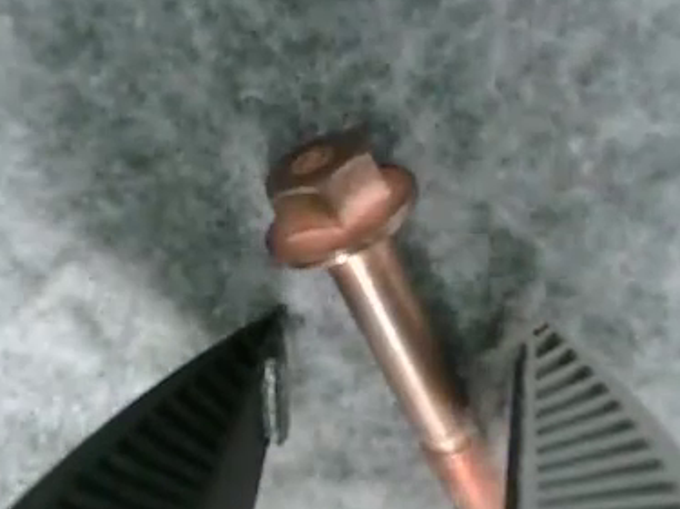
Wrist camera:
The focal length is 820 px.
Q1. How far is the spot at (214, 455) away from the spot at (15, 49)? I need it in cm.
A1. 5.7 cm

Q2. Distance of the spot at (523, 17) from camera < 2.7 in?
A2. No

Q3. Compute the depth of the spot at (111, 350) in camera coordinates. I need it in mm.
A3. 120 mm

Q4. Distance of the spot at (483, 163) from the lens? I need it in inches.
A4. 4.3 in

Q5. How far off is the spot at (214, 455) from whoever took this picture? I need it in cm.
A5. 10.2 cm

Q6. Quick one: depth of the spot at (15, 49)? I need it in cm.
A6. 10.2 cm

